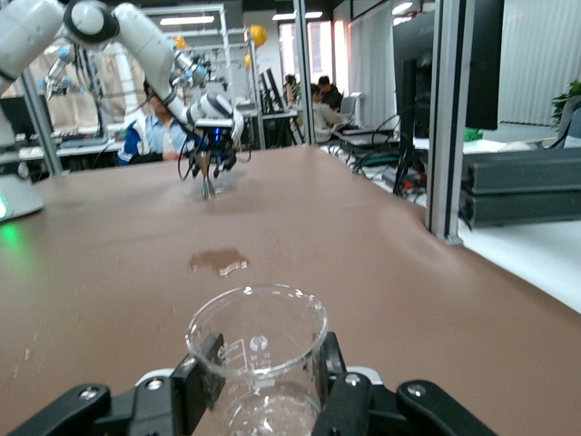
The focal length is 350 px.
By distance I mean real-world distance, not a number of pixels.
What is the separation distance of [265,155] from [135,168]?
57.9 cm

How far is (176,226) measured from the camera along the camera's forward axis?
0.787 meters

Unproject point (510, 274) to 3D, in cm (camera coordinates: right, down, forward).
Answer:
(30.1, 7.6, 48.2)

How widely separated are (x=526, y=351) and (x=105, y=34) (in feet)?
3.436

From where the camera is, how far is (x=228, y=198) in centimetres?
96.2

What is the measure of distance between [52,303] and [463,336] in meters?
0.558

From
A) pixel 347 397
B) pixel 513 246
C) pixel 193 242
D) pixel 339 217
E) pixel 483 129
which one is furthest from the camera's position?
pixel 483 129

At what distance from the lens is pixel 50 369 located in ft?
1.258

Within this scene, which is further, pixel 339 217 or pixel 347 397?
pixel 339 217

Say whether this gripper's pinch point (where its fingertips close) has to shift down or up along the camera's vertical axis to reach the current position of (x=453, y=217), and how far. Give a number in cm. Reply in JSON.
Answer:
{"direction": "up", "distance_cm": 6.3}

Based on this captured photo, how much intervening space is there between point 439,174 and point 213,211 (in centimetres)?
53.0

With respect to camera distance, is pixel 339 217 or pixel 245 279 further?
pixel 339 217

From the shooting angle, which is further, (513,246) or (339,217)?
(339,217)

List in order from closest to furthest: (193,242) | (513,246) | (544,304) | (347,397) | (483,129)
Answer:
(347,397) < (544,304) < (513,246) < (193,242) < (483,129)

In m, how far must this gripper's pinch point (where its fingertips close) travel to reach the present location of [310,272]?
0.376

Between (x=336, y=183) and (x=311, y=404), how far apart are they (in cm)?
91.1

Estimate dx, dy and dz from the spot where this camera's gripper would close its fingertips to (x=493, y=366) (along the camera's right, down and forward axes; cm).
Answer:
(20.4, 8.2, 17.1)

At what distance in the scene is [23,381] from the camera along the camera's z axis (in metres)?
0.370

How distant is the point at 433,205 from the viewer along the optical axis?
1.922 feet

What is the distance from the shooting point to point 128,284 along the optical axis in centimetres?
55.0

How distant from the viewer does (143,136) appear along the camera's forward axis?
2.286 m

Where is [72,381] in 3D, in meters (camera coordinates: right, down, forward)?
(-0.230, 0.169, 0.363)

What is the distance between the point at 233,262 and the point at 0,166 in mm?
747

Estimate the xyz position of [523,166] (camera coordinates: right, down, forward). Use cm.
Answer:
(41.3, -9.5, 62.3)

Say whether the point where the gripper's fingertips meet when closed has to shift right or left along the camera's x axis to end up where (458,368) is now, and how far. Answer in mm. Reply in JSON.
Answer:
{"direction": "right", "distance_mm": 171}

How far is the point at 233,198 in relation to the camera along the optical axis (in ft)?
3.139

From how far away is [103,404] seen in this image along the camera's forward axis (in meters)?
0.102
